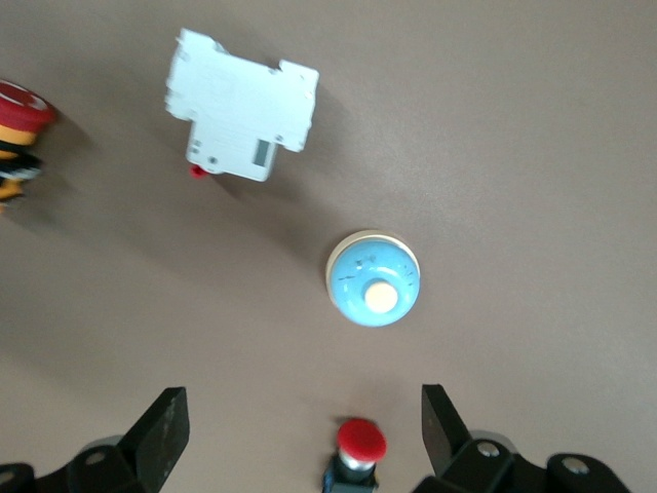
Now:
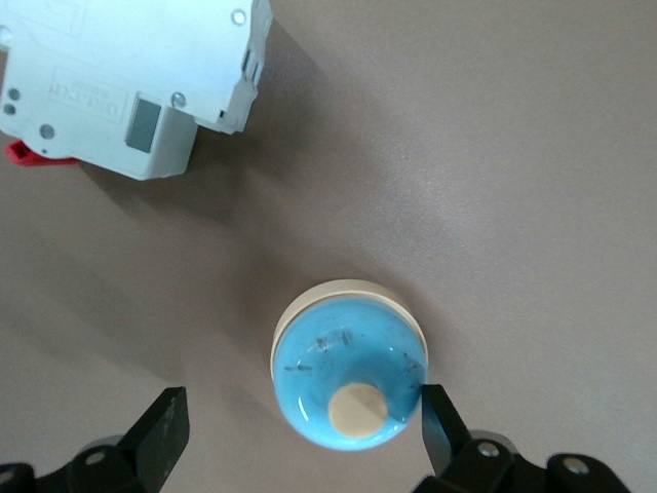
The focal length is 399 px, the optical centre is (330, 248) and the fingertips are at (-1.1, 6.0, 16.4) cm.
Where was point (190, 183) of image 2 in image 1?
[274, 179]
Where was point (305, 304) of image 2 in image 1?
[347, 244]
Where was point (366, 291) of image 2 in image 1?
[381, 235]
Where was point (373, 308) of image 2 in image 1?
[386, 244]
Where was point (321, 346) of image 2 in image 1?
[359, 265]
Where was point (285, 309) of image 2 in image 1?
[334, 248]
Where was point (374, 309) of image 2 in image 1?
[386, 244]
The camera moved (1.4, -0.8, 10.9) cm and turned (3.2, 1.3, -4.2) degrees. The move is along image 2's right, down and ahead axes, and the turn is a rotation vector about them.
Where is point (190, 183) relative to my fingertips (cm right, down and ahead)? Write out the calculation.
In image 1: (274, 179)
Lens distortion: small
Without the rotation = (274, 179) rotated by (-3.2, -1.3, 4.2) degrees = (270, 197)
Shift in x = 270 - 190 = 80 px
Pixels from centre = 270 - 330 = -60 px
Depth = (focal length * move right - pixels from centre * move ahead) / shift = (399 * 1.4 - (-60) * 10.9) / 80 = (558.6 - (-654)) / 80 = 1212.6 / 80 = 15.2 cm
Right of the camera = (x - centre x) * depth / focal length = (190 - 330) * 15.2 / 399 = -5.3 cm
Down from the camera = (y - centre y) * depth / focal length = (183 - 248) * 15.2 / 399 = -2.5 cm
Offset = (right, down, depth) - fingertips = (-5.3, -2.5, 15.2) - (-1.1, 6.0, 16.4) = (-4.2, -8.5, -1.2) cm
Is that point where the fingertips would close? no
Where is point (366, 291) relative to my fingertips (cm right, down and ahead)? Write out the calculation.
In image 1: (381, 235)
Lens distortion: small
Without the rotation = (381, 235) rotated by (-3.2, -1.3, 4.2) degrees = (372, 261)
Shift in y = 261 - 291 = -30 px
Pixels from centre = 261 - 248 = 13 px
Depth = (focal length * move down - pixels from centre * move ahead) / shift = (399 * (-0.8) - 13 * 10.9) / (-30) = (-319.2 - 141.7) / (-30) = -460.9 / (-30) = 15.4 cm
Right of the camera = (x - centre x) * depth / focal length = (366 - 330) * 15.4 / 399 = 1.4 cm
Down from the camera = (y - centre y) * depth / focal length = (291 - 248) * 15.4 / 399 = 1.7 cm
Offset = (right, down, depth) - fingertips = (1.4, 1.7, 15.4) - (-1.1, 6.0, 16.4) = (2.5, -4.3, -1.0) cm
Is that point where the fingertips would close? no
